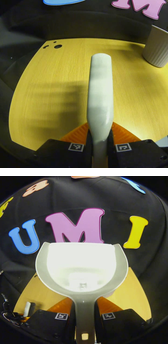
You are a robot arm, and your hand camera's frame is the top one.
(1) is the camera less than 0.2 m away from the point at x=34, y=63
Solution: no
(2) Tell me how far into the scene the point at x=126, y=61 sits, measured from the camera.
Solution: about 0.347 m
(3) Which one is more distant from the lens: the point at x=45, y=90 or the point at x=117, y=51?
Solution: the point at x=117, y=51
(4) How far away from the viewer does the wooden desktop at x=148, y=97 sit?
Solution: about 0.233 m
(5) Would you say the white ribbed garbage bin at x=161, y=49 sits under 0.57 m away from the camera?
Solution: yes
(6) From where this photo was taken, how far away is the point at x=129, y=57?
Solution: about 0.368 m
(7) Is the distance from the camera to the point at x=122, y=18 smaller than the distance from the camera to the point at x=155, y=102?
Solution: no
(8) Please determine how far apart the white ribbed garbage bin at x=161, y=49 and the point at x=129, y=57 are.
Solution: about 0.172 m
